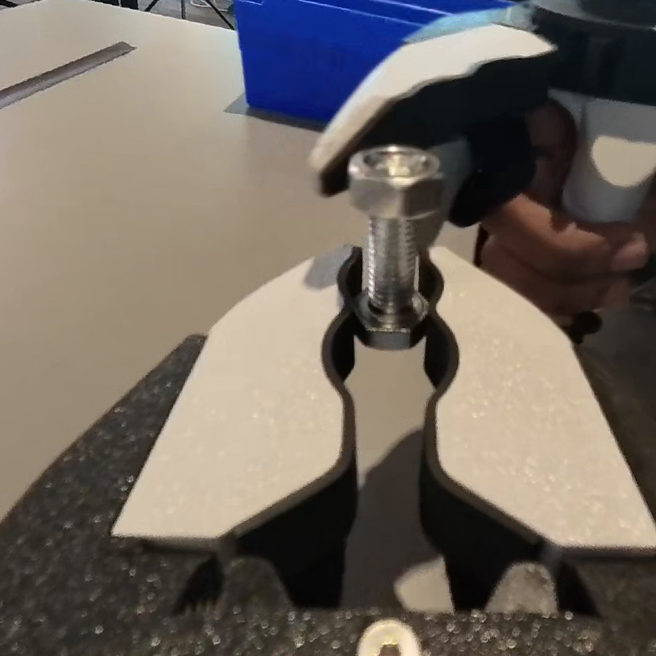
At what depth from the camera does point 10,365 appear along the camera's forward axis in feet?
0.86

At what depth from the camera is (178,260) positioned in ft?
1.07

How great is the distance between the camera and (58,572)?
0.07 meters

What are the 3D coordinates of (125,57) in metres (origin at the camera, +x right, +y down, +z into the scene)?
(-0.207, -0.290, 0.575)

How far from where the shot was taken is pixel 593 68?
0.460 ft

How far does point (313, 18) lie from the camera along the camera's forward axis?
430mm

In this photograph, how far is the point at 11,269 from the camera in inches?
12.22

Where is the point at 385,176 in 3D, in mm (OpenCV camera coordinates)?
(11, -27, 90)

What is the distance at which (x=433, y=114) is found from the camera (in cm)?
11.1

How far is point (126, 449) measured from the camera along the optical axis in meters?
0.08

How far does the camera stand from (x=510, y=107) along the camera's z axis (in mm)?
130
